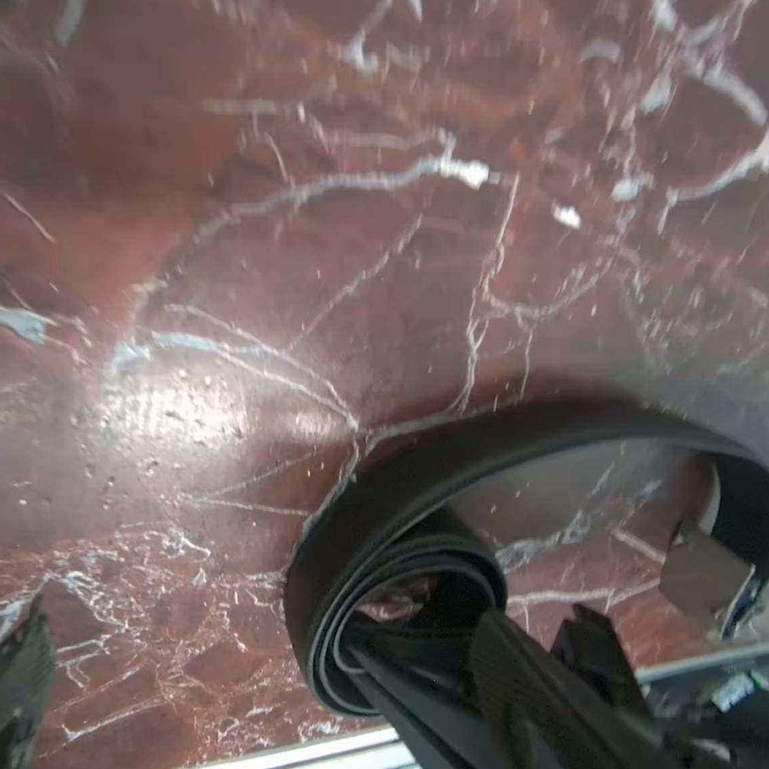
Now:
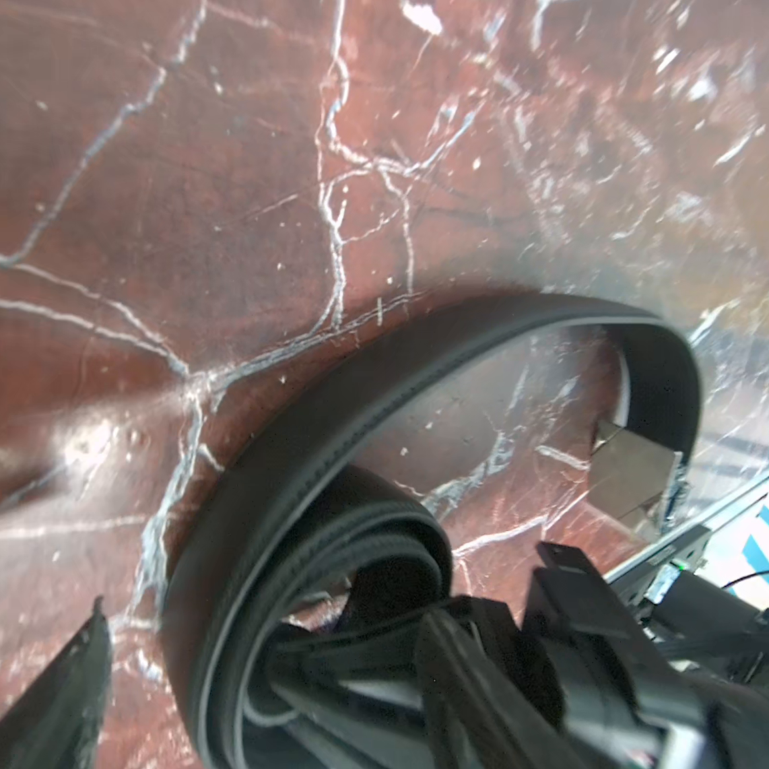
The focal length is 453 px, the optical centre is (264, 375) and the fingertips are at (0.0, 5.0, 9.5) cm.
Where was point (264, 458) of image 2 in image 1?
[394, 494]
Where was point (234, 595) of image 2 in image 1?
[348, 577]
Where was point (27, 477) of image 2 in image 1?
[253, 474]
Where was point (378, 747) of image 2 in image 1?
[419, 707]
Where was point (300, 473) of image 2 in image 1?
[408, 505]
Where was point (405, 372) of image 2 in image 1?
[501, 450]
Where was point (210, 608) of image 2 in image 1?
[328, 582]
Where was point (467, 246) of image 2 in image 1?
[575, 367]
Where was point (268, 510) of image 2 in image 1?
[381, 525]
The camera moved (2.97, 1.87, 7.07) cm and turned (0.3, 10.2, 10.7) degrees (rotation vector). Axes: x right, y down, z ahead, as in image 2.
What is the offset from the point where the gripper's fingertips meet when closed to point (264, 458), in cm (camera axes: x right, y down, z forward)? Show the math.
Same point in image 1: (394, 494)
Lens distortion: small
With the camera's turn undone = (394, 494) rotated by (-0.3, -10.2, -10.7) degrees = (330, 474)
Disparity in x = 330 - 264 = 66 px
Pixels from centre = 330 - 264 = 66 px
Depth = (focal length * move right - pixels from centre * move ahead) / disparity = (453 * 2.97 - 66 * 7.07) / 66 = (1345.41 - 466.62) / 66 = 878.79 / 66 = 13.3 cm
Right of the camera ~ 0.0 cm
Down from the camera ~ 2.3 cm
From the fingertips = (right, down, depth) - fingertips = (0.0, 2.3, 13.3) - (0.0, 5.0, 9.5) = (0.0, -2.7, 3.8) cm
Would the fingertips close on that exact spot? no
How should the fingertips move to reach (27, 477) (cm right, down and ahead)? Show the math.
Same point in image 1: (253, 474)
Lens distortion: small
With the camera's turn undone = (253, 474) rotated by (-0.3, -10.2, -10.7) degrees = (191, 486)
Disparity in x = 191 - 27 = 164 px
Pixels from centre = 191 - 264 = -73 px
Depth = (focal length * move right - pixels from centre * move ahead) / disparity = (453 * 2.97 - (-73) * 7.07) / 164 = (1345.41 - (-516.11)) / 164 = 1861.52 / 164 = 11.4 cm
Right of the camera ~ -6.0 cm
Down from the camera ~ 2.4 cm
From the fingertips = (right, down, depth) - fingertips = (-6.0, 2.4, 11.4) - (0.0, 5.0, 9.5) = (-6.0, -2.6, 1.9) cm
Would the fingertips close on that exact spot? no
